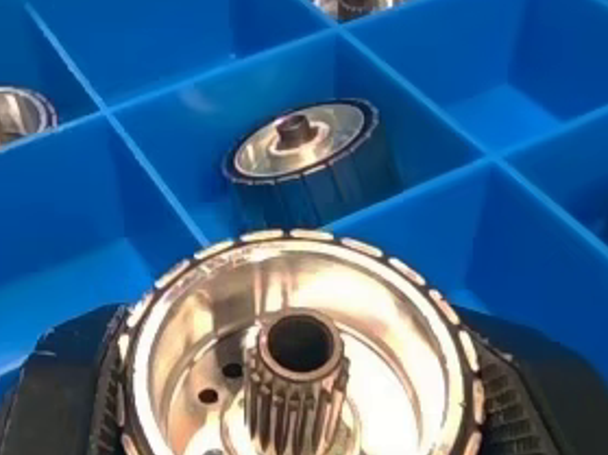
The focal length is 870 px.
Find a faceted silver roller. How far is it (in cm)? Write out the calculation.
Location: (304, 390)
Edges: (123, 424), (480, 424)
Size in the image = 480 - 123 = 357 px
Physical size ≈ 3.3 cm
Distance from the camera = focal length × physical size / size in the image = 870 × 3.3 / 357 = 8.0 cm
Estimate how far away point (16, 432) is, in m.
0.07
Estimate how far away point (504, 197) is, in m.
0.15
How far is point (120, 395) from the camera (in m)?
0.08
